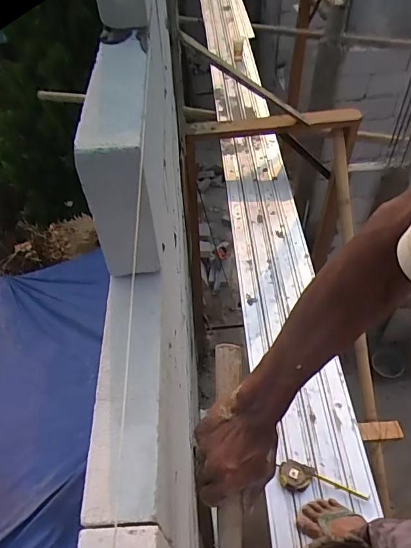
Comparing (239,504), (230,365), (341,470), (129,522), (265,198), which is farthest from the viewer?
(265,198)

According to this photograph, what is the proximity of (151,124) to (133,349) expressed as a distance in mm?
782

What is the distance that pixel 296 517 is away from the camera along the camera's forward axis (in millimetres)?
1177

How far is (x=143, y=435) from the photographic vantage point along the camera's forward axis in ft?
1.49

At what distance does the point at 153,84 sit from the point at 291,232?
4.023ft

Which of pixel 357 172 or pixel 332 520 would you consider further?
pixel 357 172

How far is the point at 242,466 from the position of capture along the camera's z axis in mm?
476

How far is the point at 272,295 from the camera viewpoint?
67.92 inches

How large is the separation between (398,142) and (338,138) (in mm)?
328

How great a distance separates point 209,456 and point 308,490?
87.8 cm

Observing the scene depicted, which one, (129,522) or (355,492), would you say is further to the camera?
(355,492)

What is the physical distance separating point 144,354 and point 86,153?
243 millimetres

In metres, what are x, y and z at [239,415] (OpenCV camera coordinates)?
(0.039, 0.164, 0.490)

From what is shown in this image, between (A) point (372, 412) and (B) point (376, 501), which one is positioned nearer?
(B) point (376, 501)

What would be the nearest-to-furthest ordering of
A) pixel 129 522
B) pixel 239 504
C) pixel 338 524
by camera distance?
pixel 129 522, pixel 239 504, pixel 338 524

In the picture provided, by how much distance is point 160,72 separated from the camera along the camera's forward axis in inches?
41.89

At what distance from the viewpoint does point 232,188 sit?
237.0cm

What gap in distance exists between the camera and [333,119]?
2.61 metres

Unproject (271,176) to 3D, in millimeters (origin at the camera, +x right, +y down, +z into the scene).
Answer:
(381, -559, 2459)

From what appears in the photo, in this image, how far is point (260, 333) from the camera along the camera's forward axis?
1.64m

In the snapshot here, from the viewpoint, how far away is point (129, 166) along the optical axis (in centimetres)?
48.6

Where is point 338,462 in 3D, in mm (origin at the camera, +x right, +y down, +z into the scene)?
(400, 569, 1273)

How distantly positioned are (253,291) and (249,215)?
0.55 m
